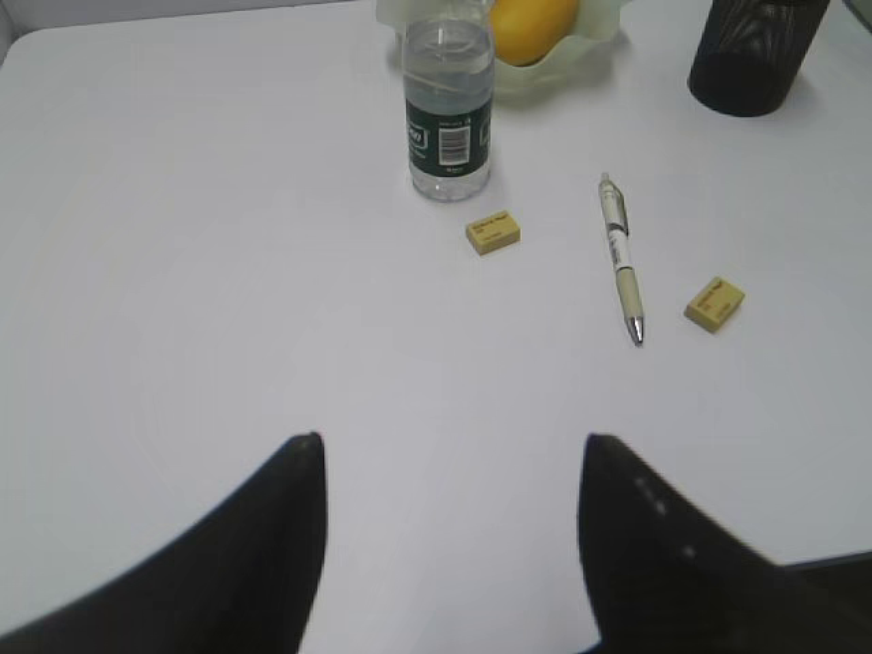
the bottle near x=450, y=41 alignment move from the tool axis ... right 4 millimetres, up 74 millimetres
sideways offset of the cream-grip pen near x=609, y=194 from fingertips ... right 118 millimetres
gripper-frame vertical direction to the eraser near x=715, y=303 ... down
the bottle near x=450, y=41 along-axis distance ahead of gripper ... 326 millimetres
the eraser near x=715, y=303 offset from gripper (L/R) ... right 166 millimetres
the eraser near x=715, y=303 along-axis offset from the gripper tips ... 283 millimetres
